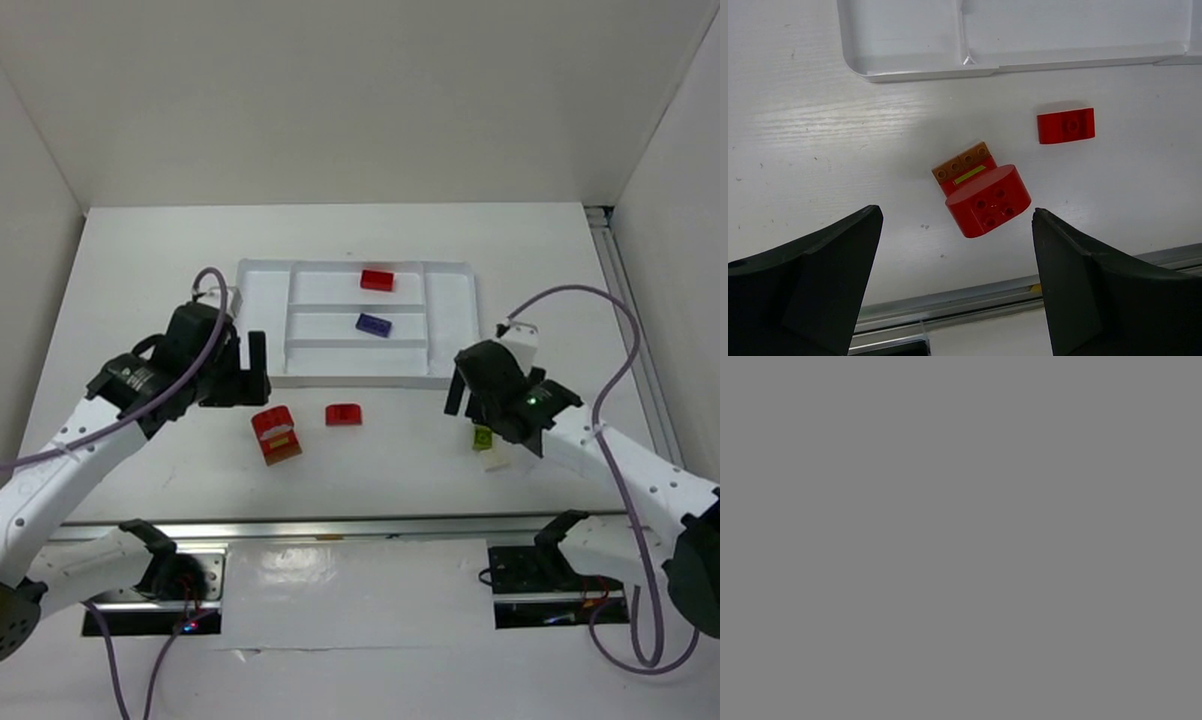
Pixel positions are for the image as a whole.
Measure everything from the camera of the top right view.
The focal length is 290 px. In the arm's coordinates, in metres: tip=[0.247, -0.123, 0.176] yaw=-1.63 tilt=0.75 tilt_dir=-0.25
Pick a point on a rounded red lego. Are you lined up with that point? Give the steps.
Rounded red lego: at (989, 202)
Going straight down, the gripper lands at: (934, 174)
Error right in the picture: about 0.034 m
Error up in the picture: about -0.009 m
Picture right, in the arm's axes = (cos(yaw), sin(yaw)) = (cos(-1.63), sin(-1.63)) = (-0.059, -0.998)
Picture up, in the arm's axes = (-sin(yaw), cos(yaw)) = (0.998, -0.059)
Move = error right * picture right + error up * picture up = 0.034 * (-0.059, -0.998) + (-0.009) * (0.998, -0.059) = (-0.011, -0.033) m
New position = tip + move = (0.247, -0.123) + (-0.011, -0.033) = (0.236, -0.156) m
Distance to move = sqrt((-0.011)^2 + (-0.033)^2) = 0.035 m
Lined up (within 0.02 m)? 0.035 >= 0.02, so no
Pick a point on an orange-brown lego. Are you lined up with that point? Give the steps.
Orange-brown lego: at (965, 163)
Going straight down, the gripper lands at: (934, 174)
Error right in the picture: about 0.033 m
Error up in the picture: about 0.011 m
Picture right, in the arm's axes = (cos(yaw), sin(yaw)) = (cos(-1.63), sin(-1.63)) = (-0.059, -0.998)
Picture up, in the arm's axes = (-sin(yaw), cos(yaw)) = (0.998, -0.059)
Move = error right * picture right + error up * picture up = 0.033 * (-0.059, -0.998) + 0.011 * (0.998, -0.059) = (0.009, -0.034) m
New position = tip + move = (0.247, -0.123) + (0.009, -0.034) = (0.256, -0.157) m
Distance to move = sqrt(0.009^2 + (-0.034)^2) = 0.035 m
Lined up (within 0.02 m)? 0.035 >= 0.02, so no
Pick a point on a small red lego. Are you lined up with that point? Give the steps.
Small red lego: at (1066, 124)
Going straight down, the gripper lands at: (934, 174)
Error right in the picture: about 0.138 m
Error up in the picture: about 0.051 m
Picture right, in the arm's axes = (cos(yaw), sin(yaw)) = (cos(-1.63), sin(-1.63)) = (-0.059, -0.998)
Picture up, in the arm's axes = (-sin(yaw), cos(yaw)) = (0.998, -0.059)
Move = error right * picture right + error up * picture up = 0.138 * (-0.059, -0.998) + 0.051 * (0.998, -0.059) = (0.043, -0.141) m
New position = tip + move = (0.247, -0.123) + (0.043, -0.141) = (0.290, -0.264) m
Distance to move = sqrt(0.043^2 + (-0.141)^2) = 0.147 m
Lined up (within 0.02 m)? 0.147 >= 0.02, so no
